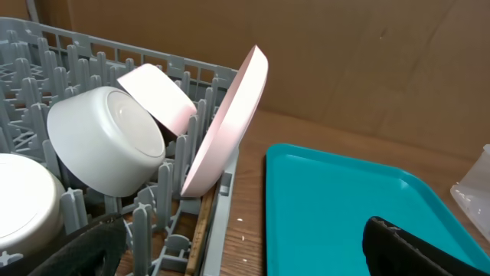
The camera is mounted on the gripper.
Q: What's the actual width across the white cup at (104, 133) (centimetres)? Tell me briefly.
A: The real width of the white cup at (104, 133) is roughly 10.3 centimeters.
Q: At what distance from the camera does the teal tray appear (centimetres)? Tell me briefly.
A: The teal tray is at a depth of 39.5 centimeters.
Q: Camera distance of the white cup at (104, 133) (centimetres)? Tell me briefly.
A: The camera is separated from the white cup at (104, 133) by 21.0 centimeters.
